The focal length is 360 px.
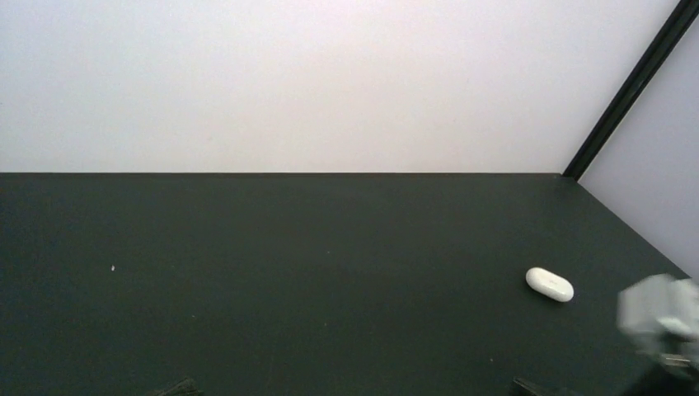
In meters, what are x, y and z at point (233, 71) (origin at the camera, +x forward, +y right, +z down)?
(0.523, -0.174, -0.190)

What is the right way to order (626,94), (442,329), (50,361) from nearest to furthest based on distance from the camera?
(50,361), (442,329), (626,94)

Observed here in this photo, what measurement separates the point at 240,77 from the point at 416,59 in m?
0.283

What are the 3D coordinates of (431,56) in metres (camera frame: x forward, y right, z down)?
(0.592, 0.131, -0.239)

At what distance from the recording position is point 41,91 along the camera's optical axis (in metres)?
0.473

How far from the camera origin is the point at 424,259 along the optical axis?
0.541 metres

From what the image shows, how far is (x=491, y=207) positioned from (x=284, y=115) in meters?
0.417

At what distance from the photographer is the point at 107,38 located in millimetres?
455

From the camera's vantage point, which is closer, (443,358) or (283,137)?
(443,358)

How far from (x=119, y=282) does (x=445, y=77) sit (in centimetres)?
57.3

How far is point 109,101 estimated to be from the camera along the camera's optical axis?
1.650 ft

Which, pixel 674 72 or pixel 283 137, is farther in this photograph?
pixel 674 72

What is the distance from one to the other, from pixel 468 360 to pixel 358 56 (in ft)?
1.493

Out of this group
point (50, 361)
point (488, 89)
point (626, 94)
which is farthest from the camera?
point (626, 94)

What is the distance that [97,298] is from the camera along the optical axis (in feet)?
1.293

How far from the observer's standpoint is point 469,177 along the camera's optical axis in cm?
75.8

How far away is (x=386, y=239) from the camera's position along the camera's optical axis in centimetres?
55.7

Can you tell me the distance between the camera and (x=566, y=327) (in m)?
0.488

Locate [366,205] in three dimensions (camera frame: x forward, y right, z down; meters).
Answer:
(0.616, 0.024, 0.007)

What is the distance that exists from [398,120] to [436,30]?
157 millimetres

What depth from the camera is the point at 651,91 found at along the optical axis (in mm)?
711

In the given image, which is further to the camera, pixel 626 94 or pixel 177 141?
pixel 626 94

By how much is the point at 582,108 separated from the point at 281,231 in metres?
0.680
